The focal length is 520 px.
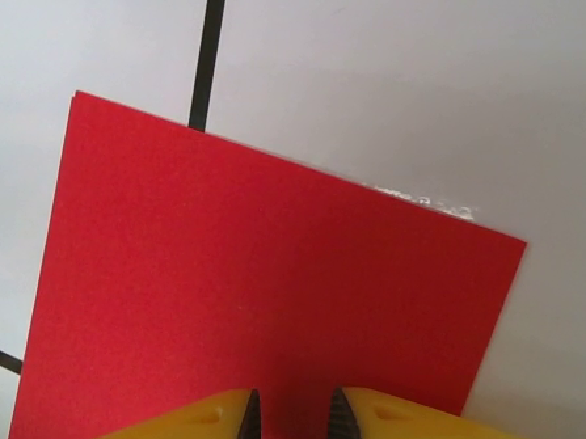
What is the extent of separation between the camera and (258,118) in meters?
0.095

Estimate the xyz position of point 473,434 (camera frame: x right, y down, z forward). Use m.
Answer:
(0.025, 0.029, 0.070)

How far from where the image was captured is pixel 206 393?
4.11 inches

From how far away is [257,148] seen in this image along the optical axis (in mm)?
96

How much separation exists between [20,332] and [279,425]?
0.230 ft

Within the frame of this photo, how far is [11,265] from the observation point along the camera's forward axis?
12.4cm

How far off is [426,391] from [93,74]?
91 millimetres

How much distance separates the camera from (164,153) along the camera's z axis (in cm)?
10.4

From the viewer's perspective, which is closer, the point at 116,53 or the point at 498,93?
the point at 498,93

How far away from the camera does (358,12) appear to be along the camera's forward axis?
8.6 centimetres

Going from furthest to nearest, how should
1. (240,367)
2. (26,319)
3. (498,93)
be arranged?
1. (26,319)
2. (240,367)
3. (498,93)

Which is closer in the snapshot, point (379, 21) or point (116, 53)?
point (379, 21)

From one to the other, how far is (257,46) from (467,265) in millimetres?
53

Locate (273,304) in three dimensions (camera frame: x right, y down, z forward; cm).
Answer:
(-0.4, 1.6, 9.7)

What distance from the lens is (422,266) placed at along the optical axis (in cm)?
8.5

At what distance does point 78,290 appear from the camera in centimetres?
11.6

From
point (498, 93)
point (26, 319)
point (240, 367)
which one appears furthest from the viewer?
point (26, 319)

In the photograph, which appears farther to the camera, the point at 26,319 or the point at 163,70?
the point at 26,319

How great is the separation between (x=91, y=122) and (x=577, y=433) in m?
0.107

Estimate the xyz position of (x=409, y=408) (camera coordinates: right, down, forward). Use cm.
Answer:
(1.8, 2.9, 7.9)

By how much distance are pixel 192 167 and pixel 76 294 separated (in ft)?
0.140

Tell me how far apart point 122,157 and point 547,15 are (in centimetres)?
8.2

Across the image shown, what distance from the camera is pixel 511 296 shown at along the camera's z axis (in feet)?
0.264
